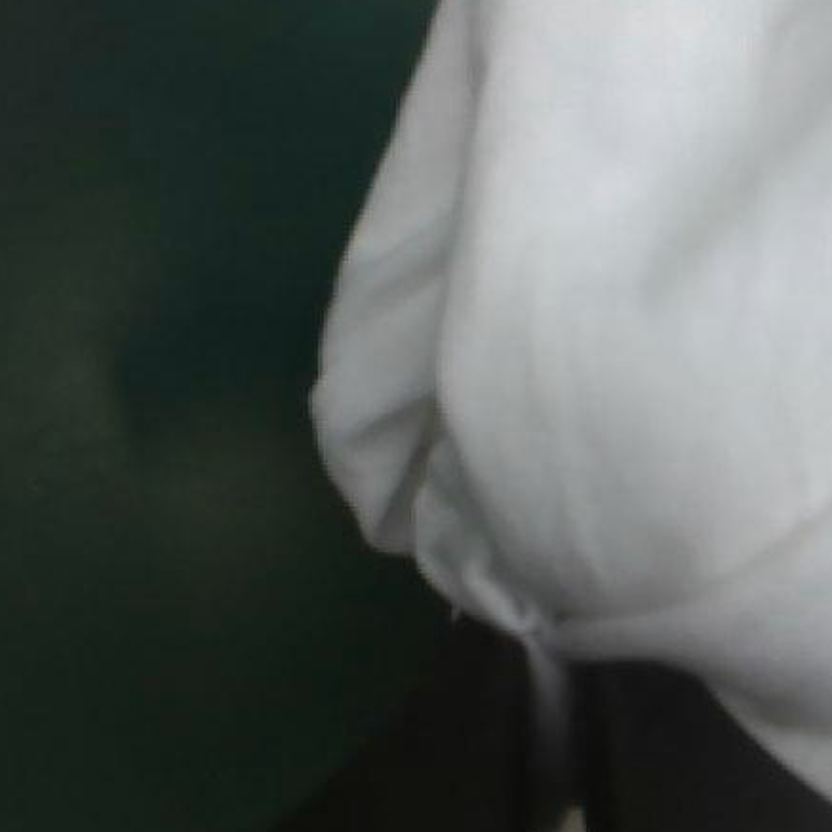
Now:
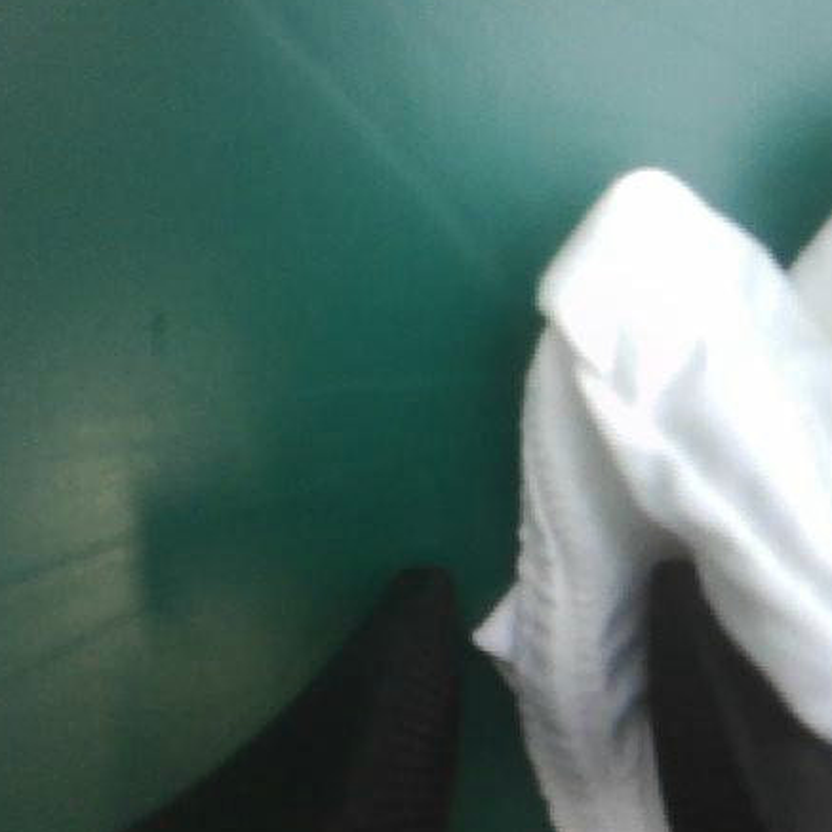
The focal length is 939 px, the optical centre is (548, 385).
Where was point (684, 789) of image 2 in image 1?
on the gripper
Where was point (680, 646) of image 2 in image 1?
on the gripper
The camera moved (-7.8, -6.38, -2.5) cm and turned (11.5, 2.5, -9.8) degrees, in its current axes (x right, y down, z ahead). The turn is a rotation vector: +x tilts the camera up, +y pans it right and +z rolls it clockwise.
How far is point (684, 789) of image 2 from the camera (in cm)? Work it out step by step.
Same point in image 1: it moves with the camera, so can't triangulate
Depth ≈ 9.8 cm
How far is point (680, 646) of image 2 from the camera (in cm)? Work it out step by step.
Same point in image 1: it moves with the camera, so can't triangulate
Depth ≈ 9.8 cm
